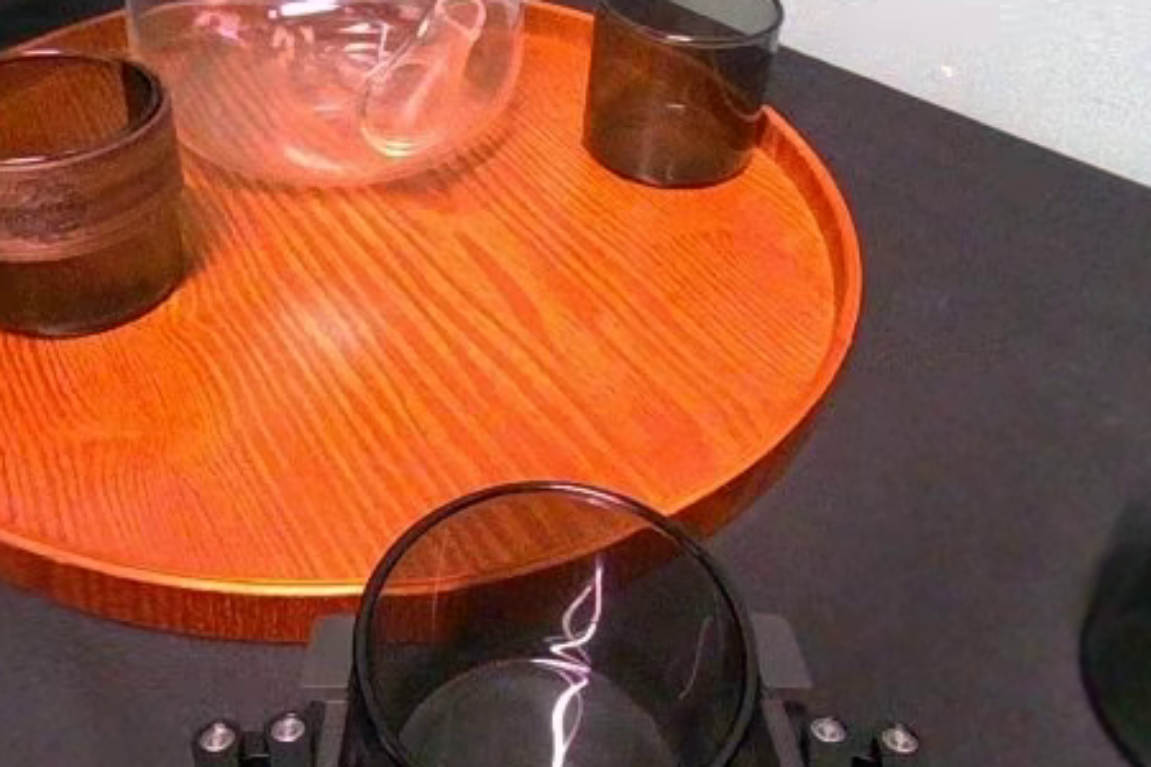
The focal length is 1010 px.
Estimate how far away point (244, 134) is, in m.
0.331
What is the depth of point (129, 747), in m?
0.202
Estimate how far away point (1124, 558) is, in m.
0.253
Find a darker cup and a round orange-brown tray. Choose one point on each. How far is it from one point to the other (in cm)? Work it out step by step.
Darker cup: pixel (62, 210), depth ~ 25.8 cm
Round orange-brown tray: pixel (369, 356), depth ~ 29.1 cm
Gap in the image plane ~ 8.3 cm
Depth gap = 29.1 - 25.8 = 3.3 cm
Distance = sqrt(gap in the image plane**2 + depth gap**2) = sqrt(8.3**2 + 3.3**2) = 8.9 cm
